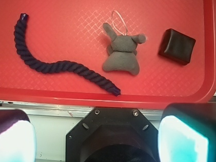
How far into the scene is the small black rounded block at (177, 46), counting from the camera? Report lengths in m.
~0.26m
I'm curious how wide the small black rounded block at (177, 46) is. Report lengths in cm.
~5cm
